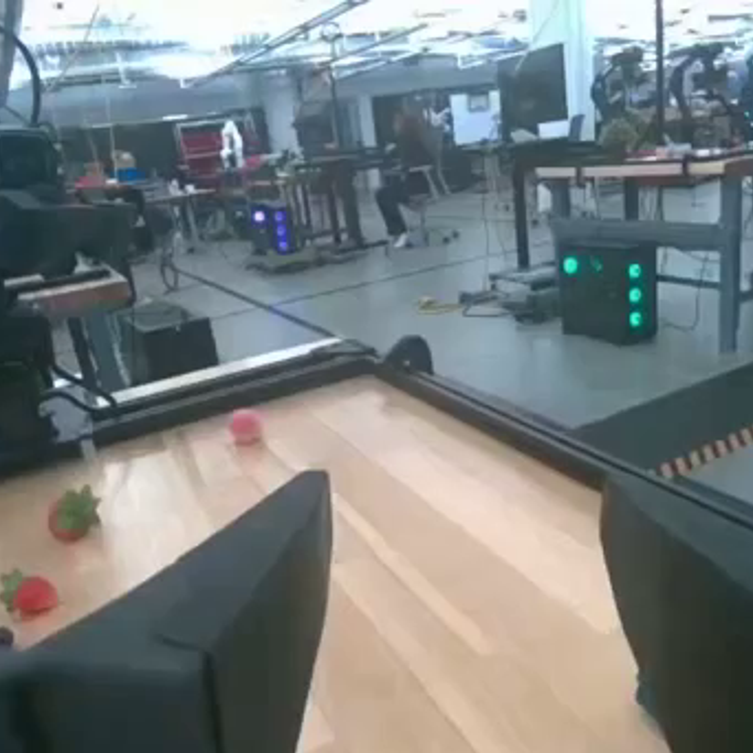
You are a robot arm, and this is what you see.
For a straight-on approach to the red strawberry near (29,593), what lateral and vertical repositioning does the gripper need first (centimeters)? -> 25.0 cm to the left / 21.7 cm down
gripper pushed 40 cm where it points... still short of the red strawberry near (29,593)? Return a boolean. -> false
